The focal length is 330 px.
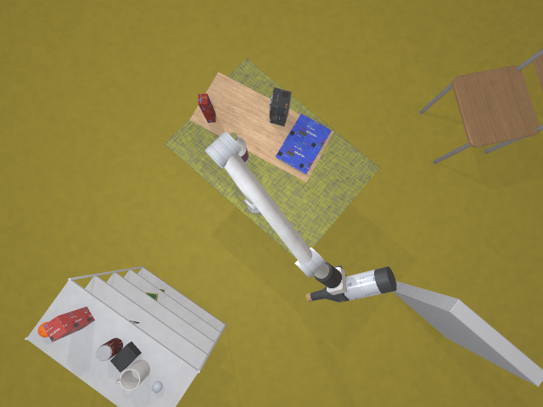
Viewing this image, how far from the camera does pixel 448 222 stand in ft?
7.485

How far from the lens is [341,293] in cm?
101.9

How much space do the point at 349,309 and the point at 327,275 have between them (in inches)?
54.93

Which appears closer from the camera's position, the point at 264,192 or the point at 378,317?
the point at 264,192

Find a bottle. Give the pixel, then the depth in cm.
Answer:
[361,286], 101.9 cm

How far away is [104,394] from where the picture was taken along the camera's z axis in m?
1.364

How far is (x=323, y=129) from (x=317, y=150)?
4.11 inches

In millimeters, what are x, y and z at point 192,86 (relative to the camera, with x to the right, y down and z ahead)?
(-586, -868, 2411)

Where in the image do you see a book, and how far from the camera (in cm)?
(303, 143), 148.9 cm

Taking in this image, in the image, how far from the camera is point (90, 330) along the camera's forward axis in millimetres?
1397

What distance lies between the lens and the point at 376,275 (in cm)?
100.2

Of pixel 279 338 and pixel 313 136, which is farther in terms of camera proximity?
pixel 279 338

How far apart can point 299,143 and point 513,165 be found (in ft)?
5.937

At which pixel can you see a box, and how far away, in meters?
(207, 108), 1.361 meters

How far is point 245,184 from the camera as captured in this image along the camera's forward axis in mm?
800

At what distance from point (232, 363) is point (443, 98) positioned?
2.392m

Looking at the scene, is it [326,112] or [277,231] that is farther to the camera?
[326,112]

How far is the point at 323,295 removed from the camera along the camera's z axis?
3.631ft

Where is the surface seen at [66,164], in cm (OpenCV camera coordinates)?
(-146.6, -27.6, 233.6)

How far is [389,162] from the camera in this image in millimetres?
2336
